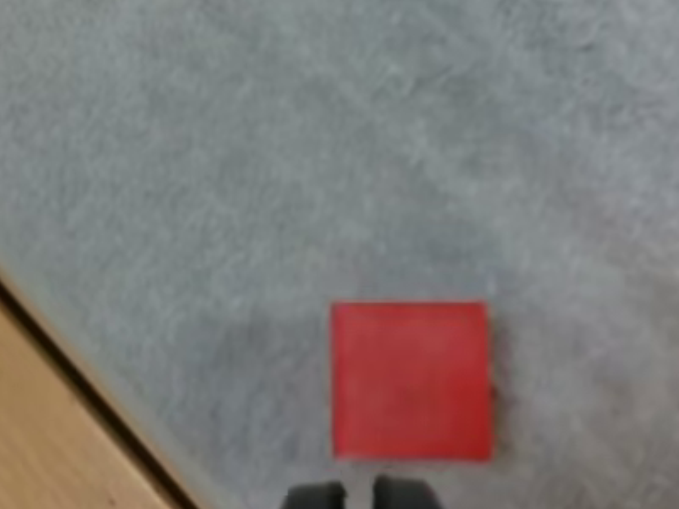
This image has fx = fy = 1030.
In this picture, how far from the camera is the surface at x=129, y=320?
0.297 m
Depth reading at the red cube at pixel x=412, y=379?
0.249 m
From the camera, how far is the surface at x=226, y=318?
0.292 m
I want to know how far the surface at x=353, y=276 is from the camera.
0.288 m
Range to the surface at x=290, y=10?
0.302 m
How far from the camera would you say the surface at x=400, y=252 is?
0.287 m
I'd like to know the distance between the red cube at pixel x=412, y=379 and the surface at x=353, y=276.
0.048 m
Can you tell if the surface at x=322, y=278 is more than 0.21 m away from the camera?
yes
